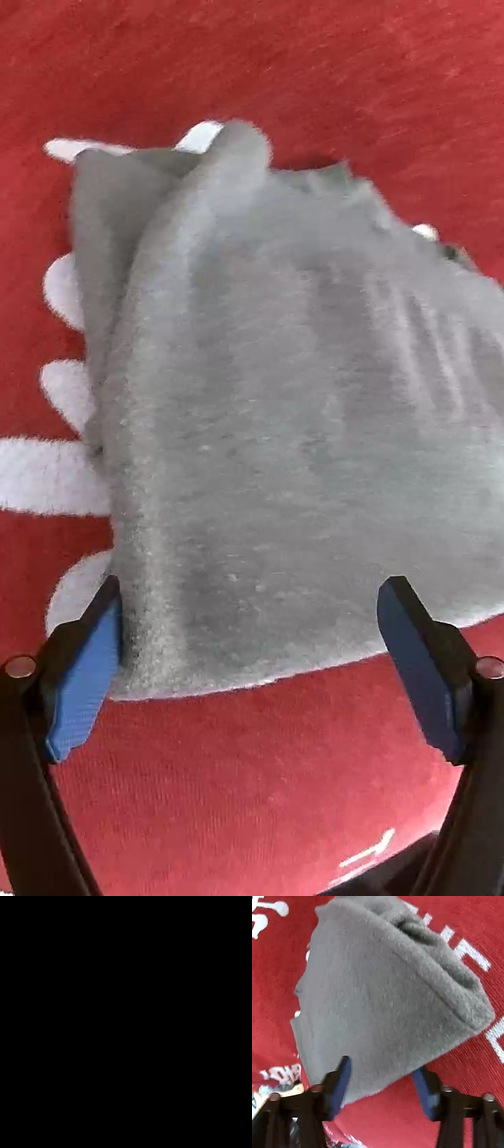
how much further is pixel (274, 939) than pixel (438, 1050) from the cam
approx. 12.2 cm
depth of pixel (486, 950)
approx. 6.8 cm
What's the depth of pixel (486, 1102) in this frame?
approx. 5.8 cm
